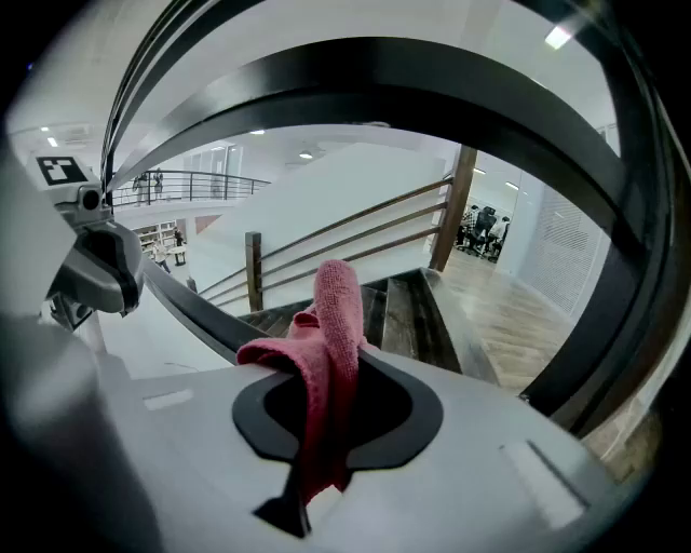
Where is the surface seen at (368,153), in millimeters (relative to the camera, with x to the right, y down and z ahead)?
(213, -986, 1187)

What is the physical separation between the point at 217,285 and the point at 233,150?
5483 mm

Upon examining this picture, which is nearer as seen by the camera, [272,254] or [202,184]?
[272,254]

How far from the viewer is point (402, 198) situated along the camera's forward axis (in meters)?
1.178

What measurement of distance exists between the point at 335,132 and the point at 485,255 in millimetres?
5984

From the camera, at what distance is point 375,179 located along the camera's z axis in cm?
122.7

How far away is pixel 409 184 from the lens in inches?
45.37

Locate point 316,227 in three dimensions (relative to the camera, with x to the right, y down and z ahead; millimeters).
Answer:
(-250, -415, 1498)

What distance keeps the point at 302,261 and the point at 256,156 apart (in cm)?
607.0

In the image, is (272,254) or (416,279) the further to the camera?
(272,254)

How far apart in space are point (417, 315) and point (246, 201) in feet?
6.796

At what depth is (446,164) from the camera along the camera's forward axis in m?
1.048

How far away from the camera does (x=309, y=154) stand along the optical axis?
5.344 m

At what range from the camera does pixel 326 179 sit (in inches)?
53.09

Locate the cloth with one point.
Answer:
[330,346]

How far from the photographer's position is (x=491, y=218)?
2561 millimetres

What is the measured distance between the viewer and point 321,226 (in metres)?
1.480

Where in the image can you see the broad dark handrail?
[433,96]

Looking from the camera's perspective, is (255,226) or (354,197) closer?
(354,197)
